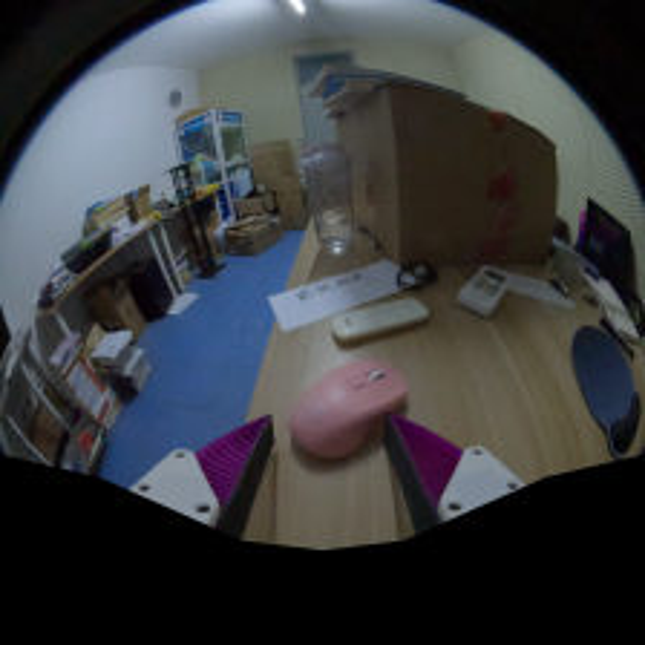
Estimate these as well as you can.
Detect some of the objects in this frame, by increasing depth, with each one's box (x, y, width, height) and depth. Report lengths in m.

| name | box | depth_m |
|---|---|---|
| pink computer mouse | [288, 360, 121, 98] | 0.182 |
| white remote control | [331, 297, 98, 46] | 0.298 |
| large cardboard box | [337, 84, 219, 184] | 0.301 |
| white calculator | [458, 265, 52, 52] | 0.304 |
| white paper sheet | [268, 259, 132, 72] | 0.356 |
| clear plastic bottle | [302, 144, 52, 109] | 0.380 |
| large cardboard box | [124, 184, 29, 38] | 1.595 |
| large cardboard box | [227, 216, 55, 40] | 2.403 |
| large cardboard box | [248, 141, 49, 49] | 2.577 |
| large cardboard box | [236, 193, 40, 26] | 2.696 |
| large cardboard box | [276, 173, 32, 57] | 2.759 |

